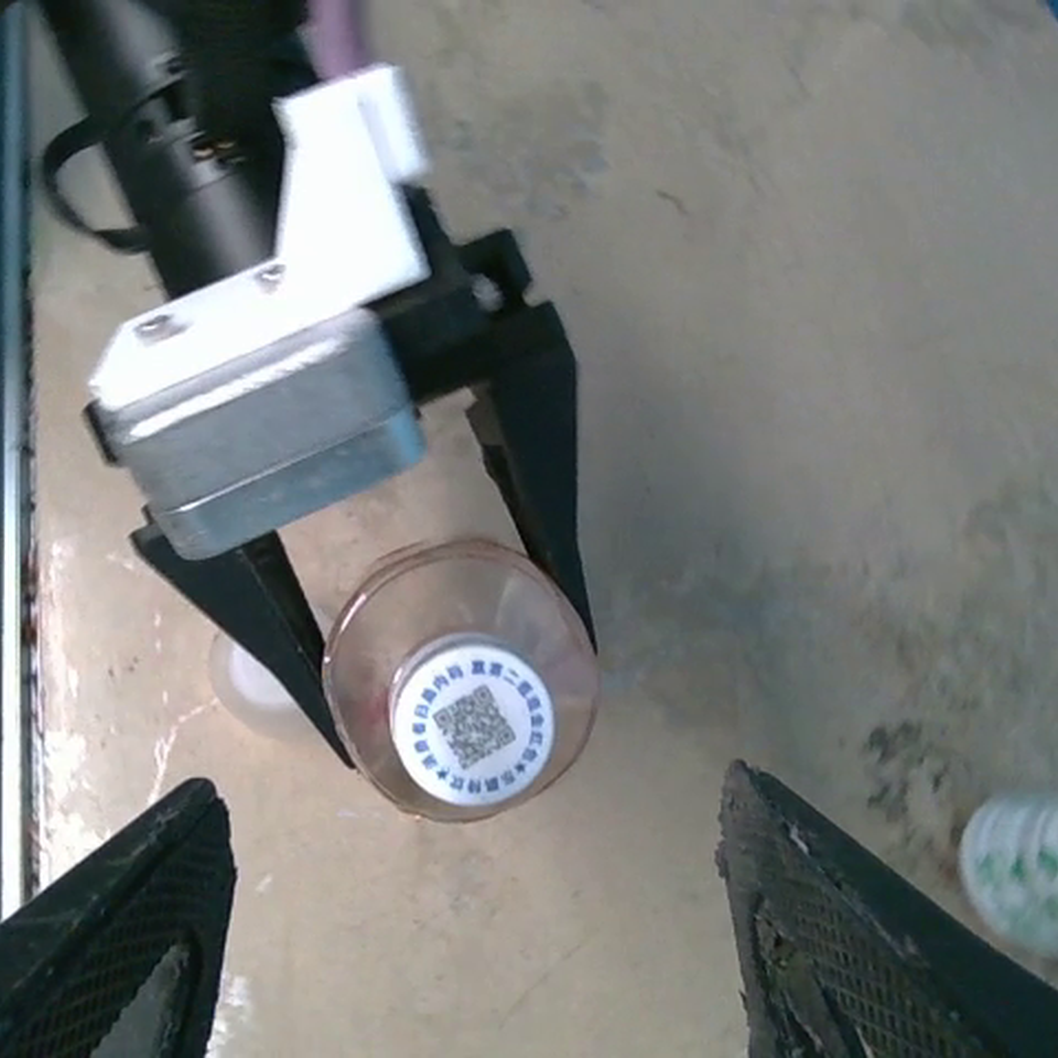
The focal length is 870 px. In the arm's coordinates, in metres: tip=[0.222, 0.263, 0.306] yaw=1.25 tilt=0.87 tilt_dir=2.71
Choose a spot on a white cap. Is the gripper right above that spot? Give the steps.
White cap: at (474, 715)
Going straight down, the gripper lands at: (392, 854)
Gap right in the picture ~ 0.007 m
Gap up in the picture ~ 0.021 m
Picture right, in the arm's axes = (cos(yaw), sin(yaw)) = (cos(1.25), sin(1.25)) = (0.315, 0.949)
Picture up, in the arm's axes = (-sin(yaw), cos(yaw)) = (-0.949, 0.315)
Move = gap right * picture right + gap up * picture up = 0.007 * (0.315, 0.949) + 0.021 * (-0.949, 0.315) = (-0.018, 0.013) m
Goal = tip + move = (0.222, 0.263) + (-0.018, 0.013) = (0.204, 0.276) m
Distance to move = sqrt((-0.018)**2 + 0.013**2) = 0.022 m
Lined up (within 0.02 m)? 0.022 >= 0.02, so no
